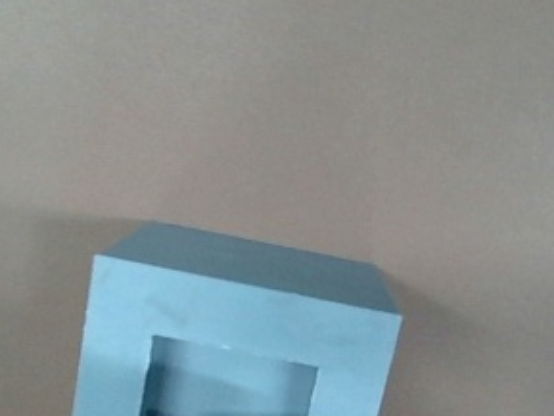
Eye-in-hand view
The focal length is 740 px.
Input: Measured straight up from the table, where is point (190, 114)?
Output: About 0.0 inches
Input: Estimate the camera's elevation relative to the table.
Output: About 11.1 inches
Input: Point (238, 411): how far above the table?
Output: About 2.8 inches
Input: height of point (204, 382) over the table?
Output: About 2.8 inches
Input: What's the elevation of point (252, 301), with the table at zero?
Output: About 3.2 inches
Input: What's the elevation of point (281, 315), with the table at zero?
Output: About 3.2 inches
